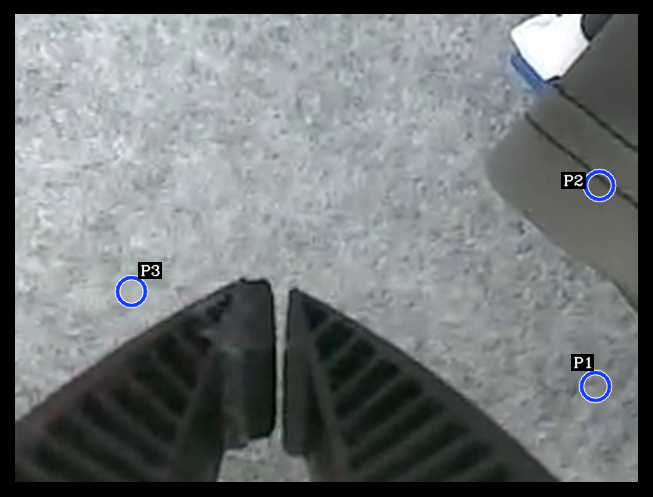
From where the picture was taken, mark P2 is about 15.6 cm away.
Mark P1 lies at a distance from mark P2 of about 11.0 cm.
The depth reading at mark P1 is 25.4 cm.
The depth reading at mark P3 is 24.4 cm.
